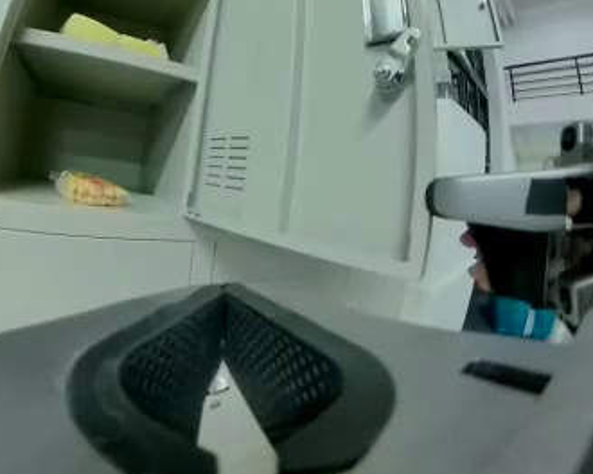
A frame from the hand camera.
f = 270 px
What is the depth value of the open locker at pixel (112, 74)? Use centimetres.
about 28.0 centimetres
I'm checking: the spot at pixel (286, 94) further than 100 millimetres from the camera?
yep
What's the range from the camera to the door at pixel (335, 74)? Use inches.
about 8.6 inches
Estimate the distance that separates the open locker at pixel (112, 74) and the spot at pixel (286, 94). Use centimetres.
about 27.6 centimetres
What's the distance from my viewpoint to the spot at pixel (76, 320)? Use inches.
about 2.7 inches
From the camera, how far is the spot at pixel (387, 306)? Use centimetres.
about 72.2 centimetres
